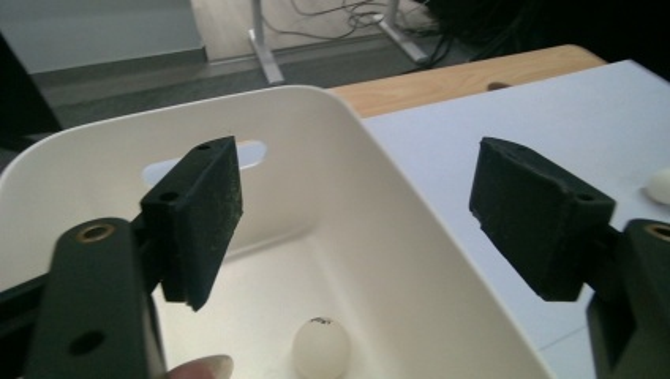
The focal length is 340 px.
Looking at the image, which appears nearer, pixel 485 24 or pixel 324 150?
pixel 324 150

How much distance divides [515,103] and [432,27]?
185.6 centimetres

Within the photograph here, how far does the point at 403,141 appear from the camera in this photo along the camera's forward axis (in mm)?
410

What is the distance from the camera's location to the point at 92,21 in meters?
1.35

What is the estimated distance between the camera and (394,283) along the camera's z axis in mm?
214

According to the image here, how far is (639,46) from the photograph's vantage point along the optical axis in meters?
1.16

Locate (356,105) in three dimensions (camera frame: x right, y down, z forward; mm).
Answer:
(33, -118, 483)

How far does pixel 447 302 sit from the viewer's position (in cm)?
16.4

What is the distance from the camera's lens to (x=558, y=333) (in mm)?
275

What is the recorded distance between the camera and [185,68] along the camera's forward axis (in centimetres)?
161.4

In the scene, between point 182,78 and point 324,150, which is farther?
point 182,78

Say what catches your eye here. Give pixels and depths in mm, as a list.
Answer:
- bin (441, 267): 162 mm

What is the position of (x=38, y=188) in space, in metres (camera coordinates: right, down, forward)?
(-0.158, 0.000, 0.182)

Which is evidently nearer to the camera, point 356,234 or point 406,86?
point 356,234

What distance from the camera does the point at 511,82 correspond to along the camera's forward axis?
1.806 ft

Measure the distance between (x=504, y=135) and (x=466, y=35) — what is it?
1.68 metres

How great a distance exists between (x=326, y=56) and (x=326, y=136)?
1.70 metres

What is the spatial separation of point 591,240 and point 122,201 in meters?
0.24
